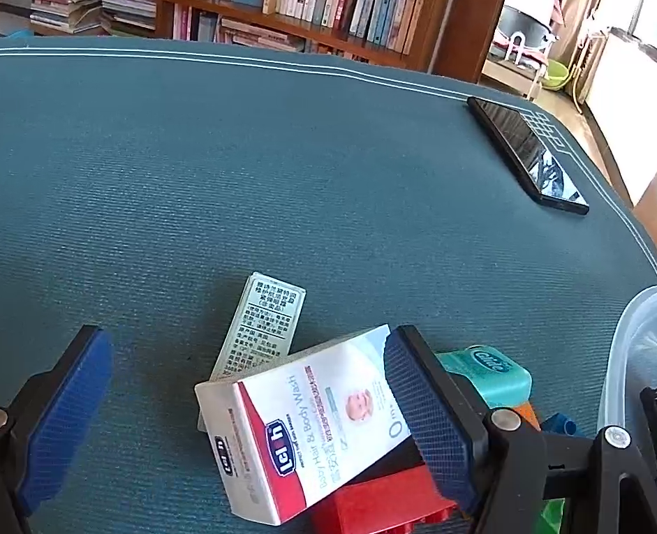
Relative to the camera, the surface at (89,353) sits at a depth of 93 millimetres.
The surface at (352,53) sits 993 millimetres from the camera.
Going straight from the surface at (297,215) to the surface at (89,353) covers 164 millimetres.
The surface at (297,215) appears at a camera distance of 243 millimetres.
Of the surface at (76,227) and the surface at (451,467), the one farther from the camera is the surface at (76,227).
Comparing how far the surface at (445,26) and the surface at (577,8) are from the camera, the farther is the surface at (577,8).
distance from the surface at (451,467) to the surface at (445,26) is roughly 1211 millimetres
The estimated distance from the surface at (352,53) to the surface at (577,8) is 4064 millimetres.
